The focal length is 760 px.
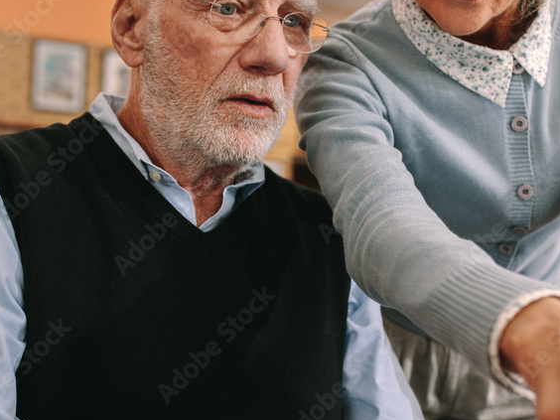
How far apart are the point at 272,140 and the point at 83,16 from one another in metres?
5.70

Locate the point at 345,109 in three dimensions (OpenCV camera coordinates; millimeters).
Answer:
(102, -158, 1203)

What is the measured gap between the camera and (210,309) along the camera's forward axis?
129 cm

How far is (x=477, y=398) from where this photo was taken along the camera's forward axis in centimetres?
157

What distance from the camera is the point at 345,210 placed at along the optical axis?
1029mm

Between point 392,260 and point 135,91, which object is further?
point 135,91

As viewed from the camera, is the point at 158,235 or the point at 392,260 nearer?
the point at 392,260

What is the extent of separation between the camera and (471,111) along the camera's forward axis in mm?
1309

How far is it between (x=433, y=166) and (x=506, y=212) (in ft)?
0.52

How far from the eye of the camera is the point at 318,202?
1.55 m

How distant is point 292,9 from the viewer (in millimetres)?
1404

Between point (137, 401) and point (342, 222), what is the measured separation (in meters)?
0.45

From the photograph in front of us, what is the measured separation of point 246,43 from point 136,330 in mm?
538

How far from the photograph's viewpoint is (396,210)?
95 cm

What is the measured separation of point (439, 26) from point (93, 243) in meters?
0.68

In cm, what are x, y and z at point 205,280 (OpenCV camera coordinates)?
(-13, 12, 130)

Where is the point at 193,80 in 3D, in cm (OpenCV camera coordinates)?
(-16, -24, 140)

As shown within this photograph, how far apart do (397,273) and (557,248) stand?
0.82 m

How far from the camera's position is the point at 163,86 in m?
1.44

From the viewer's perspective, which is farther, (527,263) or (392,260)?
(527,263)

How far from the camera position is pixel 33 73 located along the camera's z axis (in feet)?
21.0
